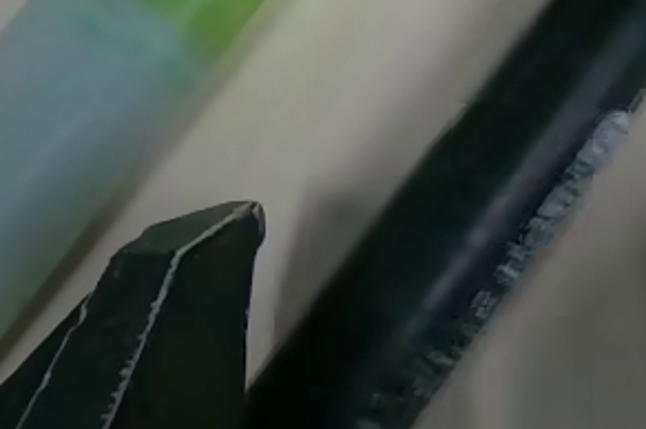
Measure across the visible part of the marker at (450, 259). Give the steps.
True size ≈ 1.8 cm
Endpoints: (385, 211), (502, 297)
Size in the image = sqrt((502 - 385)^2 + (297 - 211)^2) = 145 px
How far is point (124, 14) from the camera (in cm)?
12.1
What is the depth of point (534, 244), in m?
0.110
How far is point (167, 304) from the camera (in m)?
0.070
